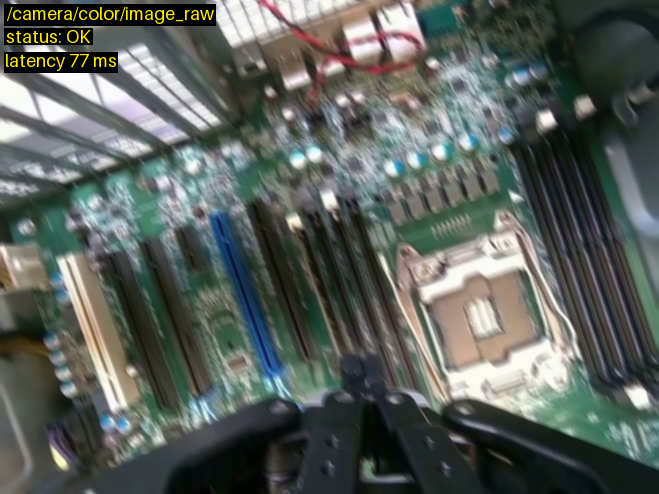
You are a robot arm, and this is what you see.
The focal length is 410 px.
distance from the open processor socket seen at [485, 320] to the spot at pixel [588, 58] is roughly 0.145 metres
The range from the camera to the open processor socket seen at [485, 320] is 0.218 metres.
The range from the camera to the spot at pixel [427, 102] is 0.217 metres.
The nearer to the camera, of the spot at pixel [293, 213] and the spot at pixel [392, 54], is the spot at pixel [392, 54].
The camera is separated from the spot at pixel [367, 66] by 0.204 metres.
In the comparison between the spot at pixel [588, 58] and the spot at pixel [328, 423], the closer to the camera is the spot at pixel [328, 423].
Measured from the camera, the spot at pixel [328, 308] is 0.218 metres away.
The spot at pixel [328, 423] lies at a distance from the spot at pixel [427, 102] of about 0.179 metres.
